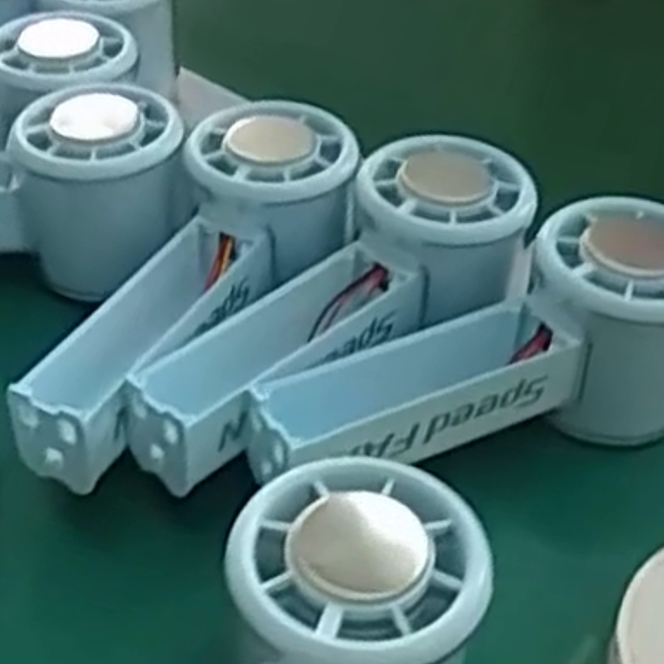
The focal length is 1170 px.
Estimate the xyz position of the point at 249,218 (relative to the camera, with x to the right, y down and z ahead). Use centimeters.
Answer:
(-2.6, -3.6, 37.4)

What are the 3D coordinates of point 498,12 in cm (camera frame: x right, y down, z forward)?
(16.1, -30.9, 112.2)

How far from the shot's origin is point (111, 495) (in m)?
0.338

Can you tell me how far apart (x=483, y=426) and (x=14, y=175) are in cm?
17.6

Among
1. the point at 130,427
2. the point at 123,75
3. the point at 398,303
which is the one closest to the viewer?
the point at 130,427

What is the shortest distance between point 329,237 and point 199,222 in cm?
4.3

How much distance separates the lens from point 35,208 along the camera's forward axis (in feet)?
1.314

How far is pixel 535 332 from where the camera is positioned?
1.184ft

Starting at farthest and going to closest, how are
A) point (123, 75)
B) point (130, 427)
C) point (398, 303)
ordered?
point (123, 75), point (398, 303), point (130, 427)

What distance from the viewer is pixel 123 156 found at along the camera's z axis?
14.97 inches

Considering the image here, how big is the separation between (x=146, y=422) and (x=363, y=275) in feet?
0.287

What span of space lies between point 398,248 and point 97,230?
0.110 m

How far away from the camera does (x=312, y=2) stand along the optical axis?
4.097 feet

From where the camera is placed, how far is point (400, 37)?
4.022 feet

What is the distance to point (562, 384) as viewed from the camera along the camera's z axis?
14.01 inches

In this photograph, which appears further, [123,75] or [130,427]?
[123,75]

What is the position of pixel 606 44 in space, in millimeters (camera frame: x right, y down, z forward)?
(253, -266, 1072)

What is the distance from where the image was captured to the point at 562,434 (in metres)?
0.370

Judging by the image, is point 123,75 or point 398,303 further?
point 123,75

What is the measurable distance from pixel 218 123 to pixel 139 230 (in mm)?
46

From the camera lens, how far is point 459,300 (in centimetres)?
36.2
